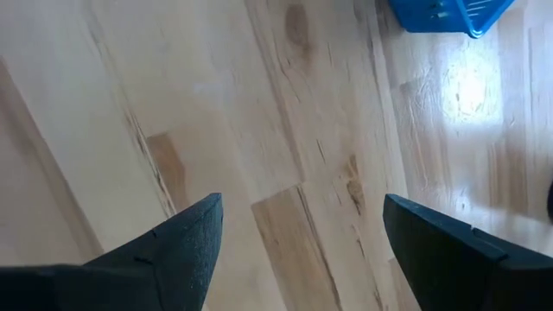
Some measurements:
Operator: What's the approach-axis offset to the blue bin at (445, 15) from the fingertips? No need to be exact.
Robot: Around 97 millimeters forward.
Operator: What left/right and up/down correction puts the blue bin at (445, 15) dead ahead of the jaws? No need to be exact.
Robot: Just 90 millimeters to the right and 77 millimeters up.
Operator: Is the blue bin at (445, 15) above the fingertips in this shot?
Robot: Yes.
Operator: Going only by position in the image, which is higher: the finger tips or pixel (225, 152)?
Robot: Pixel (225, 152) is higher in the image.
